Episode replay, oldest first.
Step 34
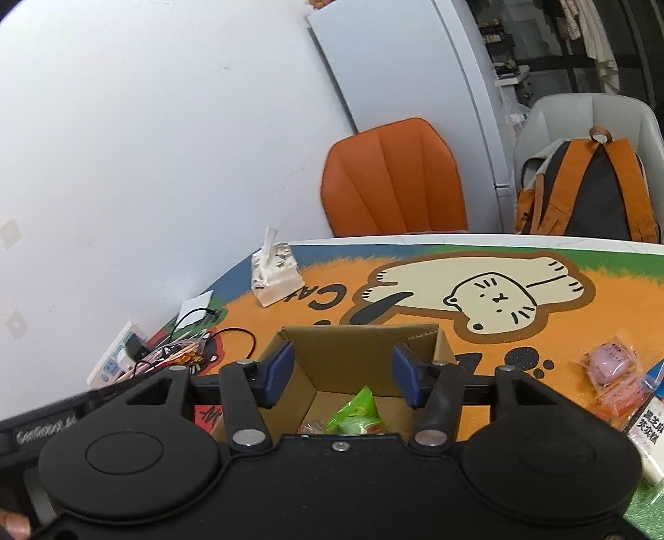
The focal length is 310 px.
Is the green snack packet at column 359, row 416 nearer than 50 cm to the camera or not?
Yes.
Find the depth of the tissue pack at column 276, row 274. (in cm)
53.9 cm.
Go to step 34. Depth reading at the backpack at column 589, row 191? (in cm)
49.6 cm.
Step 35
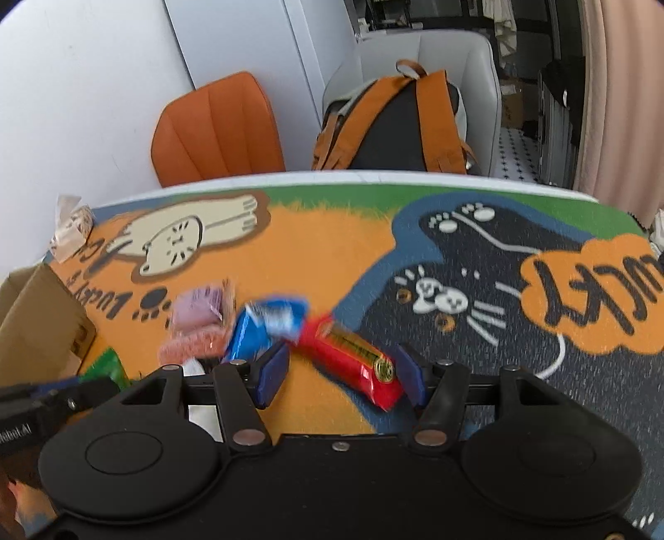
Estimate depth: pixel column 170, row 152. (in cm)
90.6 cm.
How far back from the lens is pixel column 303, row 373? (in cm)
18.0 cm.
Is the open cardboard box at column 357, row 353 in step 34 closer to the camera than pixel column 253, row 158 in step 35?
Yes.
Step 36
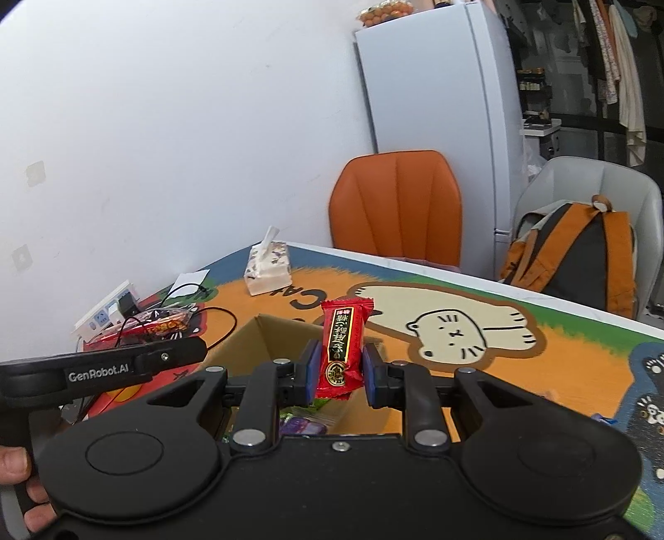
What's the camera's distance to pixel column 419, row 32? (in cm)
81.9 cm.
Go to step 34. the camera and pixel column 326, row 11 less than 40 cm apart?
No.
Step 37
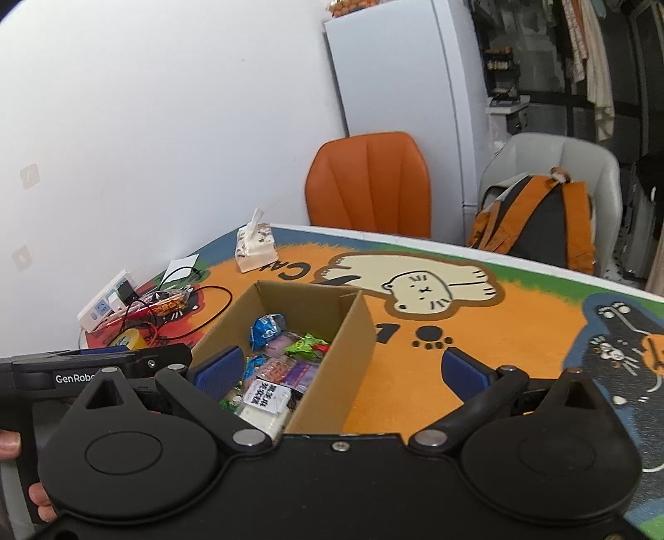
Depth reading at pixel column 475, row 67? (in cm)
99.0 cm.
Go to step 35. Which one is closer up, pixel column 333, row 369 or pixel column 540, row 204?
Pixel column 333, row 369.
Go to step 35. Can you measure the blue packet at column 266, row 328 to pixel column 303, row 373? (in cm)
3.6 cm.
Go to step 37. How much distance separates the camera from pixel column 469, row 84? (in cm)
90.6 cm.
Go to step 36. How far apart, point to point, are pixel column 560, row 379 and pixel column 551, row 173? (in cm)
68.7 cm.
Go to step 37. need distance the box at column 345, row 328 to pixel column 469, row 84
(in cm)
107.0 cm.
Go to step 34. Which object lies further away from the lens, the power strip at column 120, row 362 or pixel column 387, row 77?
Pixel column 387, row 77.
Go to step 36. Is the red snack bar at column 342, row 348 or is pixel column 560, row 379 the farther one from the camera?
Pixel column 560, row 379.
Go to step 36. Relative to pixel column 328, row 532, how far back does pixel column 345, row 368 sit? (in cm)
9.1 cm.
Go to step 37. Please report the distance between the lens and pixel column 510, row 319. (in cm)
38.4 cm.
